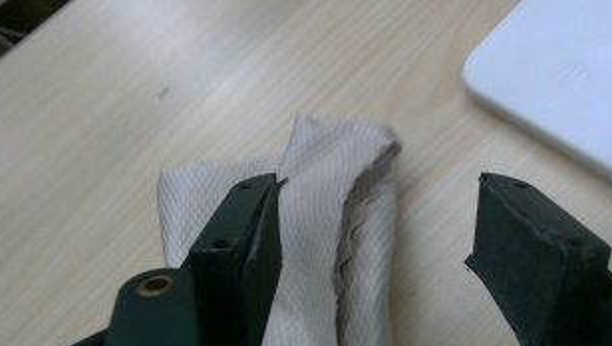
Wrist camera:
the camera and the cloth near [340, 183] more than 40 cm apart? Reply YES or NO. NO
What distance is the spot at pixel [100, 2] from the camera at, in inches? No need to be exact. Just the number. 15
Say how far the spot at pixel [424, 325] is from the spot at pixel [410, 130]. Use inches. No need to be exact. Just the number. 4
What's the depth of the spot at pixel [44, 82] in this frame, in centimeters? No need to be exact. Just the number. 36
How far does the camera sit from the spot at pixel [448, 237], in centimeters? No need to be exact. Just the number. 17
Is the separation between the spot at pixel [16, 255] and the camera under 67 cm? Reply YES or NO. YES
